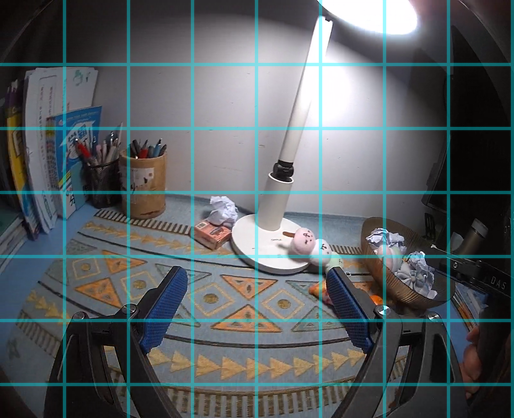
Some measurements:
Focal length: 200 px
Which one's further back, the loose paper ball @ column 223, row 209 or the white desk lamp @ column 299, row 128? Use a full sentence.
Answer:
As for the loose paper ball @ column 223, row 209 and the white desk lamp @ column 299, row 128, the farther away is the loose paper ball.
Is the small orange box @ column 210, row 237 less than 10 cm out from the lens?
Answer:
nope
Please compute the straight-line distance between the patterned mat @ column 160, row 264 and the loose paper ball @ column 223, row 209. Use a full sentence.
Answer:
The loose paper ball @ column 223, row 209 lies at a distance from the patterned mat @ column 160, row 264 of about 14.1 cm.
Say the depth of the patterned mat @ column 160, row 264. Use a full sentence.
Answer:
The patterned mat @ column 160, row 264 lies at roughly 26.4 cm from the camera.
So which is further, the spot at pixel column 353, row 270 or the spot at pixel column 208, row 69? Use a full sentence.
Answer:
Of the spot at pixel column 353, row 270 and the spot at pixel column 208, row 69, the one farther from the camera is the spot at pixel column 353, row 270.
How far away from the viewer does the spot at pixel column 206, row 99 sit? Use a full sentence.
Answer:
The spot at pixel column 206, row 99 has a depth from the camera of 32.0 cm.
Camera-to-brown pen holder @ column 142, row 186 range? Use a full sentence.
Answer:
The brown pen holder @ column 142, row 186 has a depth from the camera of 30.5 cm.
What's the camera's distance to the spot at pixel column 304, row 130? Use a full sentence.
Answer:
The spot at pixel column 304, row 130 is at a depth of 36.0 cm.
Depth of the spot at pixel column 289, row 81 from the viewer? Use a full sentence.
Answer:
The distance from the camera to the spot at pixel column 289, row 81 comes out to 30.8 cm.
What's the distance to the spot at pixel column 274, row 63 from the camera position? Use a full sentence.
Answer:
In camera coordinates, the spot at pixel column 274, row 63 has a depth of 29.0 cm.
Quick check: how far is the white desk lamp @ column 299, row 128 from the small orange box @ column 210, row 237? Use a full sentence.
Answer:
The direct distance between the white desk lamp @ column 299, row 128 and the small orange box @ column 210, row 237 works out to 22.6 cm.
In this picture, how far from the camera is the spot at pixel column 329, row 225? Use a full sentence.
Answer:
The range from the camera to the spot at pixel column 329, row 225 is 45.9 cm.
